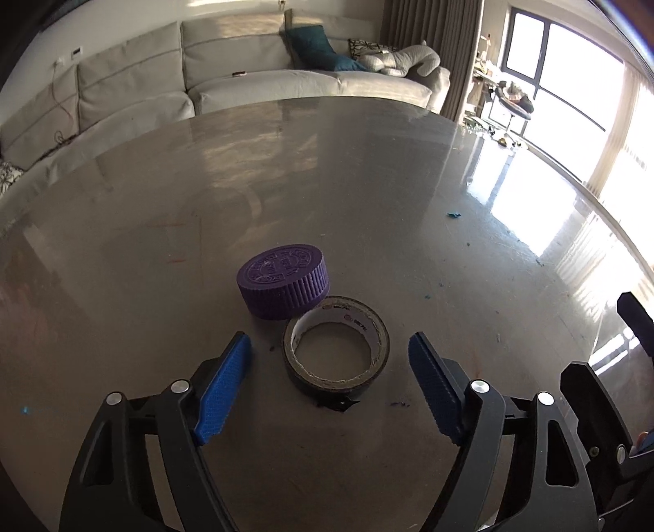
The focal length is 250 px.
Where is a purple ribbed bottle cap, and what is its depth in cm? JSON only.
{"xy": [283, 280], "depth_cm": 10.9}
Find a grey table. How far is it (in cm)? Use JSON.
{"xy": [163, 245], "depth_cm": 16.2}
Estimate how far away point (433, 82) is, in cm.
127.0
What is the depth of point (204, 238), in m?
0.17
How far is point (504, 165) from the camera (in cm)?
34.6
